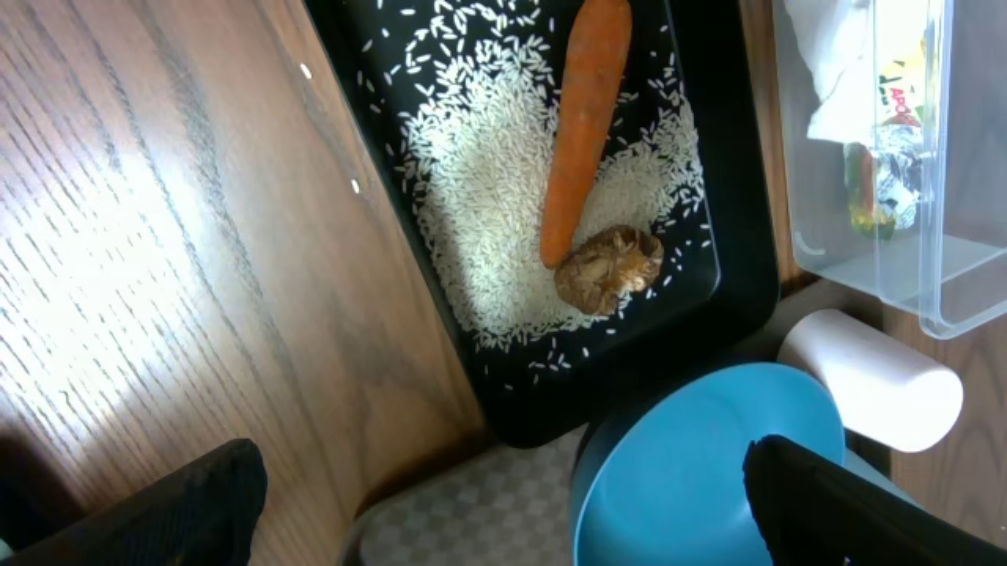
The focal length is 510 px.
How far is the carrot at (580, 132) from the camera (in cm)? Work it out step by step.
True size ≈ 2.3 cm
Endpoints: (558, 129), (605, 137)
Apparent size = √((605 − 558)² + (137 − 129)²) = 48 px
Distance from the camera = focal length × true size / apparent size = 510 × 2.3 / 48 = 24.4 cm
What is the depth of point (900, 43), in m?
0.268
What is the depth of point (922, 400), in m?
0.300
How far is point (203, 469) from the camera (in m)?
0.078
